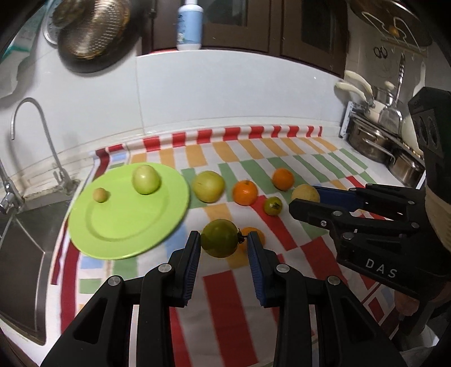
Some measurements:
Question: Would a coin placed midway between the green apple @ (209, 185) and the orange @ (282, 179) be on the left of the orange @ (282, 179) in the photo?
Answer: yes

Question: Suppose something hits the green apple on the side next to the orange @ (282, 179). Does the green apple move left or right in the image?
Answer: left

